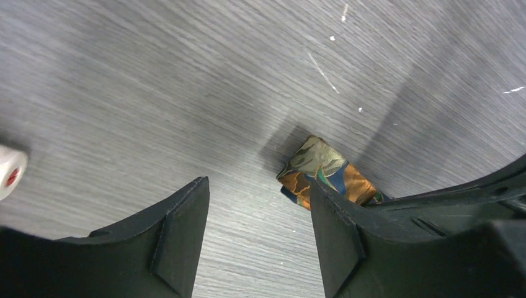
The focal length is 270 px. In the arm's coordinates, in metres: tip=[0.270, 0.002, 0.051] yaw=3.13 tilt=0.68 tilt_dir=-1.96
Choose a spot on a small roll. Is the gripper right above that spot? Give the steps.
Small roll: at (13, 158)
Where the gripper would land: (243, 163)
Offset right in the image ~ -0.120 m
Offset up in the image ~ 0.018 m
Image right, in the arm's axes = (cos(yaw), sin(yaw)) = (cos(3.13), sin(3.13)) = (-1.000, 0.012)
Image up, in the arm's axes = (-sin(yaw), cos(yaw)) = (-0.012, -1.000)
Move = offset right * image right + offset up * image up = -0.120 * (-1.000, 0.012) + 0.018 * (-0.012, -1.000) = (0.120, -0.019) m
New position = tip + move = (0.270, 0.002) + (0.120, -0.019) = (0.390, -0.017) m
Distance to move = sqrt(0.120**2 + (-0.019)**2) = 0.121 m
Lined up (within 0.02 m)? 0.121 >= 0.02, so no
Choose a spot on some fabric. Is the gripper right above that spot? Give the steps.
Fabric: at (316, 158)
Where the gripper would land: (243, 163)
Offset right in the image ~ 0.049 m
Offset up in the image ~ 0.004 m
Image right, in the arm's axes = (cos(yaw), sin(yaw)) = (cos(3.13), sin(3.13)) = (-1.000, 0.012)
Image up, in the arm's axes = (-sin(yaw), cos(yaw)) = (-0.012, -1.000)
Move = offset right * image right + offset up * image up = 0.049 * (-1.000, 0.012) + 0.004 * (-0.012, -1.000) = (-0.049, -0.003) m
New position = tip + move = (0.270, 0.002) + (-0.049, -0.003) = (0.221, -0.001) m
Distance to move = sqrt((-0.049)**2 + (-0.003)**2) = 0.049 m
Lined up (within 0.02 m)? 0.049 >= 0.02, so no
